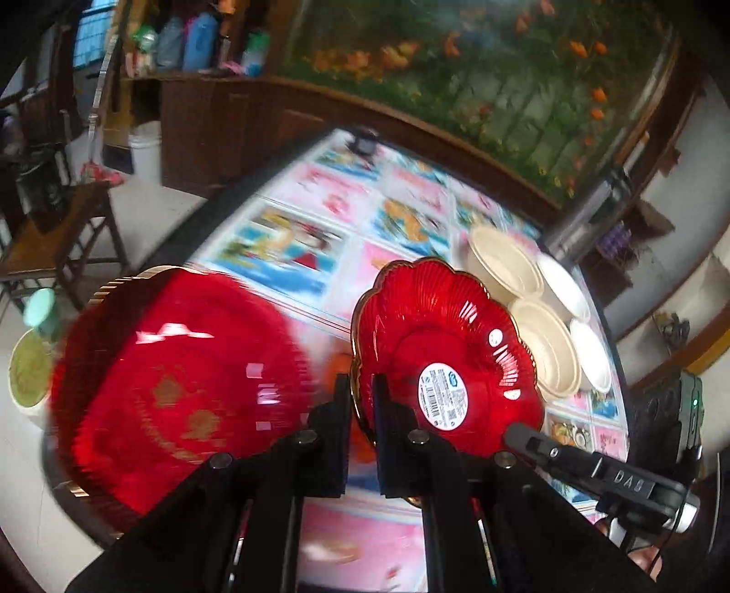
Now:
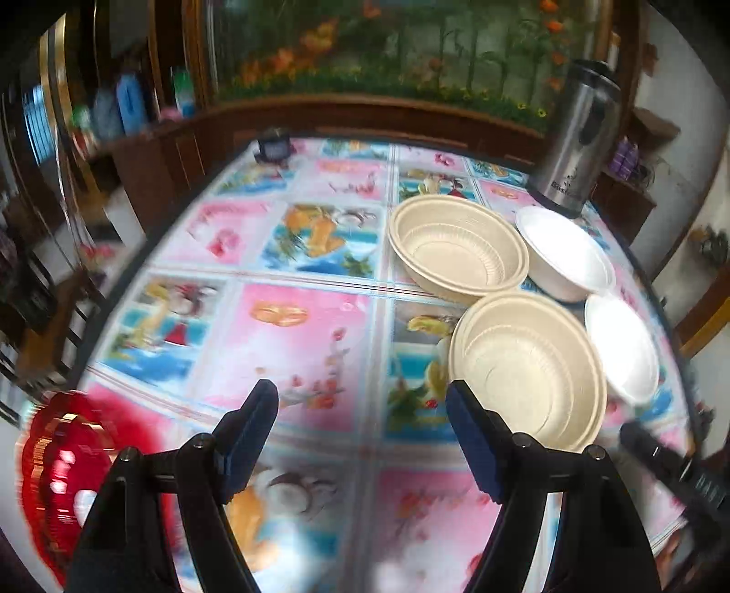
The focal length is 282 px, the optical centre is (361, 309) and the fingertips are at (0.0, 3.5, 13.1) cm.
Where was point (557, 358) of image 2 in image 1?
[551, 349]
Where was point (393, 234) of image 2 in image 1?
[475, 244]
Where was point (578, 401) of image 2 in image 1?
[563, 375]
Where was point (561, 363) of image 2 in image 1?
[553, 353]
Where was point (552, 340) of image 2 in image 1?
[550, 339]
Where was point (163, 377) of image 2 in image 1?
[294, 289]
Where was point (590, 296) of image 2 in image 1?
[573, 320]
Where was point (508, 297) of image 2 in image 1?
[534, 302]
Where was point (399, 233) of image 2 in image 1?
[476, 244]
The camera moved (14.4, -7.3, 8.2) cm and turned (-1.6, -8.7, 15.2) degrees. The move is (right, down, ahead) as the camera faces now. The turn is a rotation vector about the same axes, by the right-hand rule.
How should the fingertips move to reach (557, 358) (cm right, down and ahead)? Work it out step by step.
Match in image 1: (551, 349)
Lens distortion: too large to triangulate
Depth by eye: about 20.3 cm
Right of the camera: about 17.4 cm
Down from the camera: about 4.4 cm
Offset = (right, down, depth) - fingertips = (17.4, 4.4, 20.3) - (0.0, 3.5, 13.1) = (17.4, 0.9, 7.2) cm
Between the fingers? no
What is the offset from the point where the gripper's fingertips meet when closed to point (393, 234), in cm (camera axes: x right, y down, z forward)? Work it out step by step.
Match in image 1: (475, 244)
Lens distortion: too large to triangulate
Depth by eye: about 23.9 cm
Right of the camera: about 2.8 cm
Down from the camera: about -6.5 cm
Offset = (right, down, depth) - fingertips = (2.8, -6.5, 23.9) - (0.0, 3.5, 13.1) = (2.8, -10.0, 10.8) cm
Between the fingers? no
